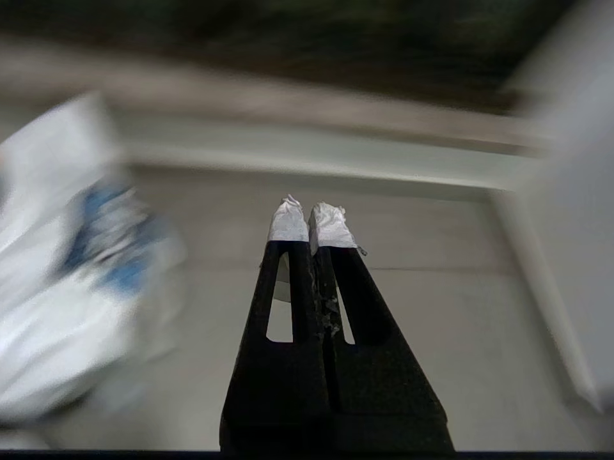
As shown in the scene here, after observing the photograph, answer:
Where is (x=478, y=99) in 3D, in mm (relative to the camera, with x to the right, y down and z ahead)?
(388, -299, 981)

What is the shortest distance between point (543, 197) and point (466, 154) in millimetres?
224

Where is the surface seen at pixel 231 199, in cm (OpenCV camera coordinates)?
(-18.5, -7.7, 99.7)

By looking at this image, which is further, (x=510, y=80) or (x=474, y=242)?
(x=474, y=242)

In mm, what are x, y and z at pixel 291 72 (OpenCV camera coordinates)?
(-33, -326, 853)

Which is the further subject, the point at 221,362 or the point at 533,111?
the point at 533,111

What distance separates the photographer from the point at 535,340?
1.092 metres

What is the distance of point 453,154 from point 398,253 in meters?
0.278

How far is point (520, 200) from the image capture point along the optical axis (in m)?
1.153

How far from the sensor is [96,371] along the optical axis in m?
0.476

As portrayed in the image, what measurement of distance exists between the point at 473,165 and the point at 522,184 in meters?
0.153

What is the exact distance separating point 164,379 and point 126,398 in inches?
3.08

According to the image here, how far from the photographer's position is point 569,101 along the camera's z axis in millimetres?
936

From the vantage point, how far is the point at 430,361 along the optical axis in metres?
0.978

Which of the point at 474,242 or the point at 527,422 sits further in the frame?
the point at 474,242

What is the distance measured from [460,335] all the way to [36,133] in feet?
3.189

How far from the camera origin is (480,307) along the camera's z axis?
1080 mm

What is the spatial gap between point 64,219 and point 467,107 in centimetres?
88.0

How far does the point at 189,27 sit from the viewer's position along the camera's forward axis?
2.528ft

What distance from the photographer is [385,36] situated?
86.7cm

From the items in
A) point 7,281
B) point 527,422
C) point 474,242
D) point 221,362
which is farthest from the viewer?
point 474,242

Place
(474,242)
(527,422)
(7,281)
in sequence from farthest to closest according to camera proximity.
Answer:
(474,242)
(527,422)
(7,281)

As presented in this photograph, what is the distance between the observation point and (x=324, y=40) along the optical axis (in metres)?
0.854
